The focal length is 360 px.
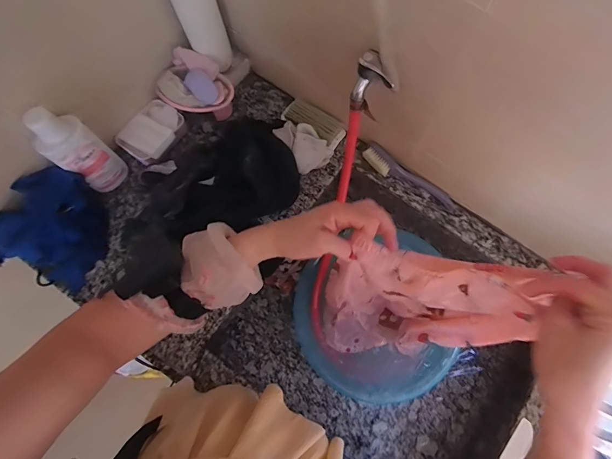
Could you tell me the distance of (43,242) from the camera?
0.638 metres

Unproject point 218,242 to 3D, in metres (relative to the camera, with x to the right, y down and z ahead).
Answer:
(-0.097, 0.015, 0.417)

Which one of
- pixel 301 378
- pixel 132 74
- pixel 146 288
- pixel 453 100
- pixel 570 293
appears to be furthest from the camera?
pixel 301 378

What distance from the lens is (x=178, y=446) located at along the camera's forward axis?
1.423ft

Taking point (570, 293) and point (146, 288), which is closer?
point (570, 293)

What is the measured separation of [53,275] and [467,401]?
889 millimetres

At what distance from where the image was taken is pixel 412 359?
716 mm

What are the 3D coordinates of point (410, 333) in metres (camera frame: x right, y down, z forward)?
(0.199, 0.195, 0.660)

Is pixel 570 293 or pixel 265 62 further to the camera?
pixel 265 62

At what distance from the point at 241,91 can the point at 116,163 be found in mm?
309

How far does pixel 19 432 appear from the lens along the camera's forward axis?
0.961 feet

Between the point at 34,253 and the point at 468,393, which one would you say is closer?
the point at 34,253

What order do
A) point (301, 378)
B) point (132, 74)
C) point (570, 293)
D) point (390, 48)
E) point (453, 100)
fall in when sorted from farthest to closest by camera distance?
point (301, 378)
point (132, 74)
point (453, 100)
point (390, 48)
point (570, 293)

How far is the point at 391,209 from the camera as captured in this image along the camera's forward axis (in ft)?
2.939

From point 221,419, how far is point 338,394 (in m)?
0.383

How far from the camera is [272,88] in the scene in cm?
84.2

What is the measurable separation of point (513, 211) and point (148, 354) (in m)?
0.738

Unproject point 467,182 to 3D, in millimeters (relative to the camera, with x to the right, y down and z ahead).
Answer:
(323, -93, 691)

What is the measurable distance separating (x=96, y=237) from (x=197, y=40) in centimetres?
45.1

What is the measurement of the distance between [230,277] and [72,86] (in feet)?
1.696

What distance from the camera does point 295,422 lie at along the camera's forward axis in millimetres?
540

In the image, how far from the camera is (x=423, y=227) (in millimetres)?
850

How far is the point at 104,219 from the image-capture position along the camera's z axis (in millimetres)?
779
